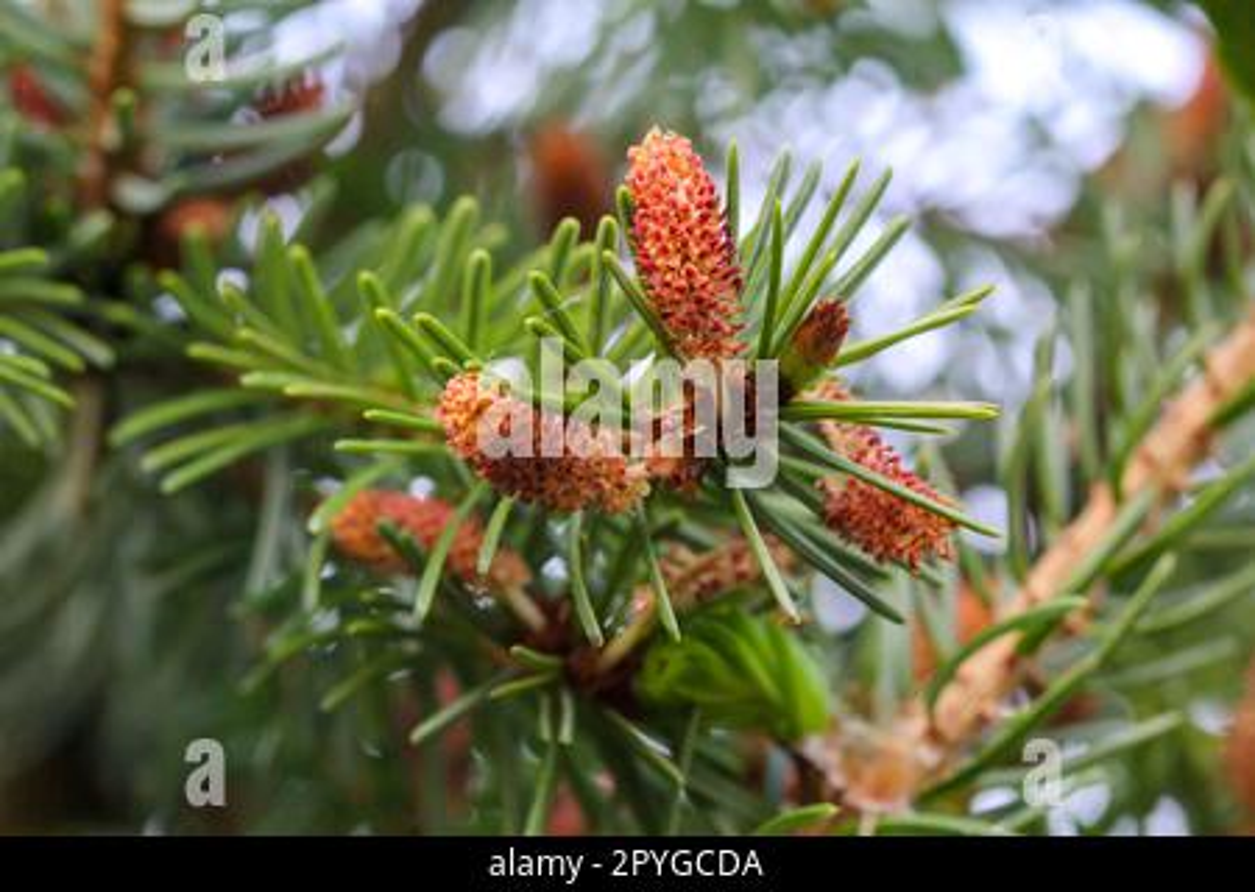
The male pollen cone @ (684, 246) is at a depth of 24.6 centimetres.
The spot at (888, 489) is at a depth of 24.8 centimetres.
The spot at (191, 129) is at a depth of 35.0 centimetres.
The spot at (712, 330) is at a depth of 25.0 centimetres.
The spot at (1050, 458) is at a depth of 34.8 centimetres.
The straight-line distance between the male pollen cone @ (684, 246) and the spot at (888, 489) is 3.0 centimetres.
